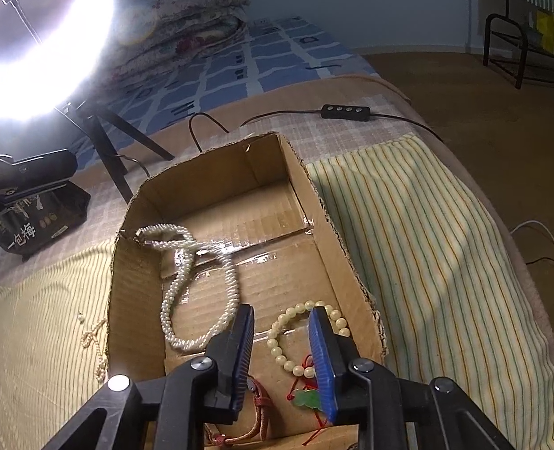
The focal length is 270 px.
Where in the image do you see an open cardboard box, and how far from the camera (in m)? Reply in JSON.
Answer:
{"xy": [319, 207], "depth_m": 0.193}

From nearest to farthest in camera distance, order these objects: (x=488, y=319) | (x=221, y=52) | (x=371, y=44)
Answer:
(x=488, y=319) < (x=221, y=52) < (x=371, y=44)

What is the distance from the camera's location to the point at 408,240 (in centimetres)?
21.6

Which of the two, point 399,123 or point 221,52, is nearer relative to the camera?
point 399,123

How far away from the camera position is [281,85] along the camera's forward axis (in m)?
0.512

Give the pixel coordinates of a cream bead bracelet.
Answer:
[288, 331]

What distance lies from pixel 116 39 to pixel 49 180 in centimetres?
105.7

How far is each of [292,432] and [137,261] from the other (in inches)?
7.91

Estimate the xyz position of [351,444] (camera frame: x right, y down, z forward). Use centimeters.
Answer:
(3.5, 10.2, 9.4)

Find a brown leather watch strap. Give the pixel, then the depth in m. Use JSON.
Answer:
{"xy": [261, 411], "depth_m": 0.145}

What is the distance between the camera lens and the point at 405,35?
4.090ft

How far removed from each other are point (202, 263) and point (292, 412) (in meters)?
0.157

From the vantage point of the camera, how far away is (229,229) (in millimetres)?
272

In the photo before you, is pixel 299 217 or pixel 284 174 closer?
pixel 299 217

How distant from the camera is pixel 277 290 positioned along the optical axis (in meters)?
0.220

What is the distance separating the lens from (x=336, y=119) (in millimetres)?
363

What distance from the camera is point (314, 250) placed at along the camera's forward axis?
23.4 centimetres

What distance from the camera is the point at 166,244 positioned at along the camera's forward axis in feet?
0.870

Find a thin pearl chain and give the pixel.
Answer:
(87,339)

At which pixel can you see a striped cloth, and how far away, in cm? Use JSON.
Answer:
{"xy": [430, 242], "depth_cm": 20.9}

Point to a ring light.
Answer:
(35,21)

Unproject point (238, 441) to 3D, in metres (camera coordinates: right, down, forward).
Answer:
(-0.025, 0.138, 0.134)

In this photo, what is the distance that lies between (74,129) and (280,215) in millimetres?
1081
